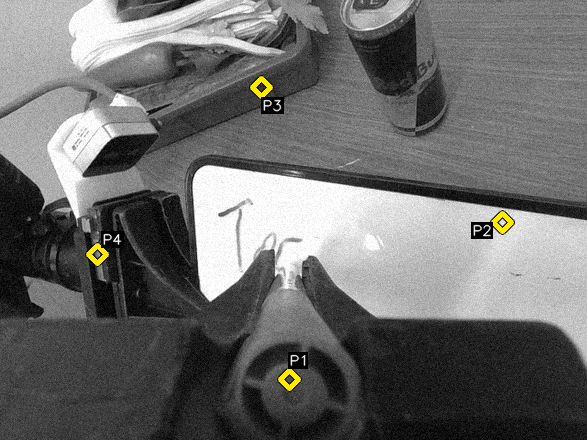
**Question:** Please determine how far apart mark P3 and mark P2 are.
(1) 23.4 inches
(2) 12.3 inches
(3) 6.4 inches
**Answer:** 2

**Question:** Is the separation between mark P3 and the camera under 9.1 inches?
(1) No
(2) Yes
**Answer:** 1

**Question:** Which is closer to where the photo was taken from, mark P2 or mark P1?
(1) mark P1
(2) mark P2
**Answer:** 1

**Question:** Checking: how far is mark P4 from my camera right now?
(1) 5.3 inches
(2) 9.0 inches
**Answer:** 2

